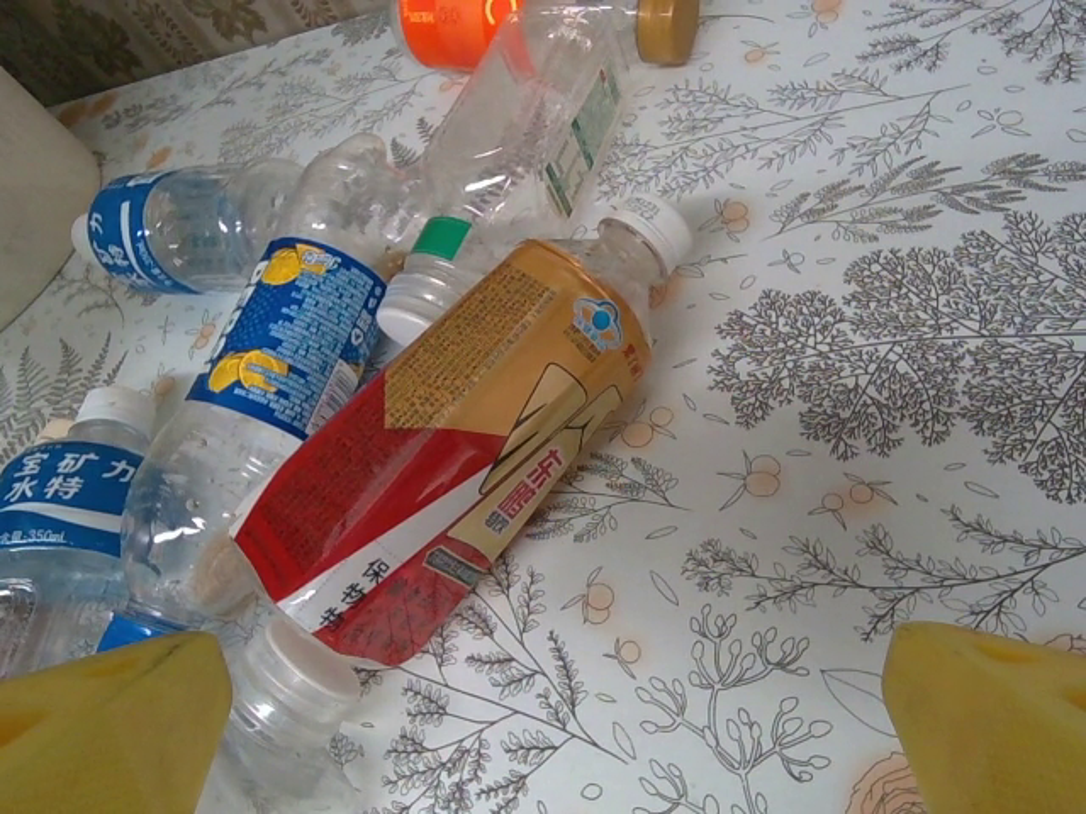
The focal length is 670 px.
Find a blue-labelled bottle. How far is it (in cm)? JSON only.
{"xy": [182, 229], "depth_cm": 33.3}
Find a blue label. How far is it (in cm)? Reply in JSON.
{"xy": [299, 334], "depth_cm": 25.4}
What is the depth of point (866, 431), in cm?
21.7
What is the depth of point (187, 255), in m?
0.338
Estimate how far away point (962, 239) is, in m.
0.237
